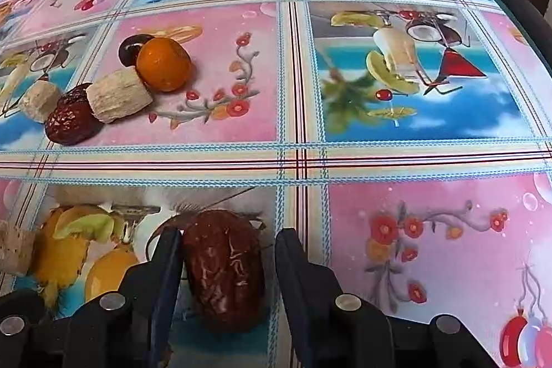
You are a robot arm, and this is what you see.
As for the table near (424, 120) and the wrinkled red date, the farther away is the table.
The table lies at a distance from the wrinkled red date near (225, 277) of about 12.5 cm.
For the wrinkled red date, the width is 2.5 cm.
